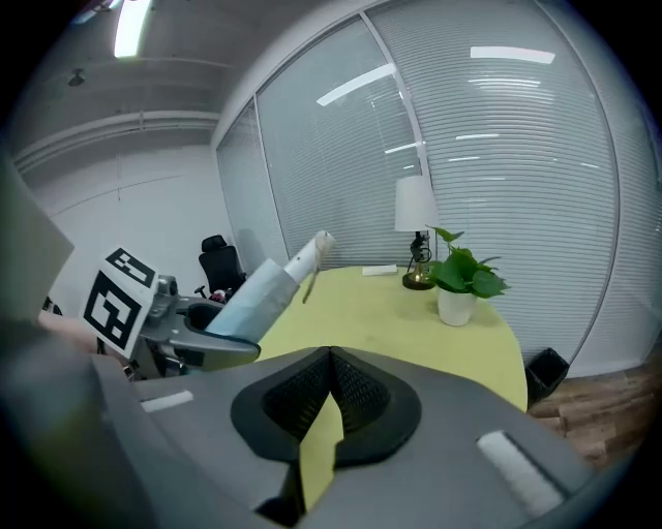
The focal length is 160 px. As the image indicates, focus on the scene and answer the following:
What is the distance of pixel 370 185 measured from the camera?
74.8 cm

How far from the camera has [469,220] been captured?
1.777 feet

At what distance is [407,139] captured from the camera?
0.56 meters

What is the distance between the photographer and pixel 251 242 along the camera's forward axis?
1637mm

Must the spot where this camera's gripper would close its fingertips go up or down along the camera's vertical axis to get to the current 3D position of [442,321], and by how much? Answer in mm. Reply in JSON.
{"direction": "down", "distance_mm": 87}

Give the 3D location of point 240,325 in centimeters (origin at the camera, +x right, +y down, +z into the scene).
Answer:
(-9.8, 6.5, 15.0)

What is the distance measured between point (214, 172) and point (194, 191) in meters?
0.38

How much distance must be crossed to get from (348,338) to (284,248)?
1.10 m

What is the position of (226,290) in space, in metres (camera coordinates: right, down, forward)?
(-1.299, 0.307, 1.707)

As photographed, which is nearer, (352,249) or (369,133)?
(369,133)

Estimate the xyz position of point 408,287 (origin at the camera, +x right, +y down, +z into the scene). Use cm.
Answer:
(27.9, 7.9, 53.4)

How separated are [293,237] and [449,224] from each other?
1040 mm

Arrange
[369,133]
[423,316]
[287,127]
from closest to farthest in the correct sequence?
[423,316]
[369,133]
[287,127]

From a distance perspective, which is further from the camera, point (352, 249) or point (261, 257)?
point (261, 257)

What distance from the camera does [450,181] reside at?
0.53m

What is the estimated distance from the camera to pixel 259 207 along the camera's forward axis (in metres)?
1.34

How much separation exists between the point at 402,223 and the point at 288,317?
49.0 centimetres

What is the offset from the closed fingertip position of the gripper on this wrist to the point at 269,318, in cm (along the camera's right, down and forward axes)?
(-6.3, 0.6, 5.8)

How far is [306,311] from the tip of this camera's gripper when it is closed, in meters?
0.44

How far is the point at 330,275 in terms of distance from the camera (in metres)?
0.83

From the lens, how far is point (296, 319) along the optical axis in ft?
1.58

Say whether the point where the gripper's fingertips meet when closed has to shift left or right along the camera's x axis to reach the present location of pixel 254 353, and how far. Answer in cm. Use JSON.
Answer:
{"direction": "left", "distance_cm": 7.8}

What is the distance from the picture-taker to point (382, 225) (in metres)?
0.79

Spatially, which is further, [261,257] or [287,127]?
[261,257]

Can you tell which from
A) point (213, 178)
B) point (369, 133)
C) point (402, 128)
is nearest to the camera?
point (402, 128)

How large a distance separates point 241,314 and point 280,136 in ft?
4.32

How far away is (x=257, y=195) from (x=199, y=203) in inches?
43.09
